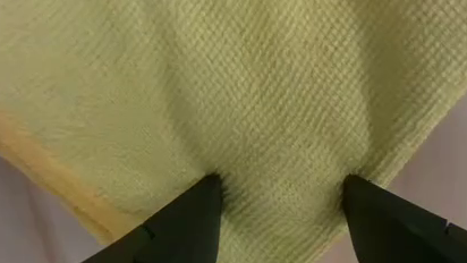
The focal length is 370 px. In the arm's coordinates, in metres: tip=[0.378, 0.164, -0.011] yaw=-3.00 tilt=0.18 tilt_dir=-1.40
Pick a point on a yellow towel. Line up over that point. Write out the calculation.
Yellow towel: at (152, 57)
Spot straight below the gripper: (293, 193)
Offset right in the image ~ -0.039 m
Offset up in the image ~ 0.039 m
Image right, in the arm's axes = (cos(yaw), sin(yaw)) = (cos(-3.00), sin(-3.00)) = (-0.990, -0.141)
Image up, in the arm's axes = (-sin(yaw), cos(yaw)) = (0.141, -0.990)
Move = offset right * image right + offset up * image up = -0.039 * (-0.990, -0.141) + 0.039 * (0.141, -0.990) = (0.044, -0.033) m
Goal = tip + move = (0.378, 0.164) + (0.044, -0.033) = (0.422, 0.131) m
Distance to move = sqrt(0.044**2 + (-0.033)**2) = 0.055 m
Lined up to begin with (within 0.02 m)? 0.055 >= 0.02, so no
